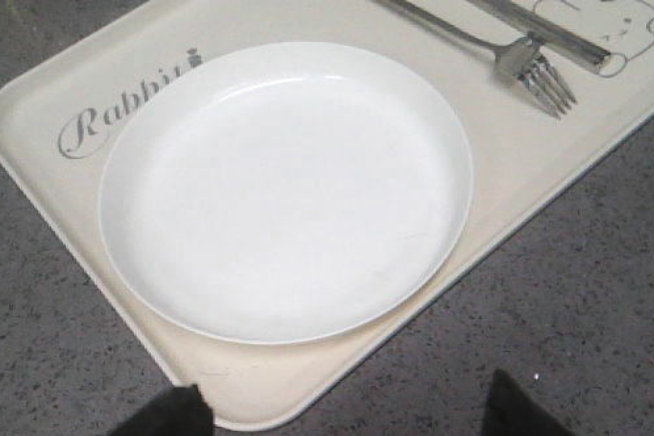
- Can you estimate how wide the plate located at column 286, row 191 actually is?
[a] 0.119 meters [b] 0.183 meters
- b
- Report the depth value at the tray located at column 53, row 124.
[a] 0.235 meters [b] 0.599 meters [c] 0.375 meters
- c
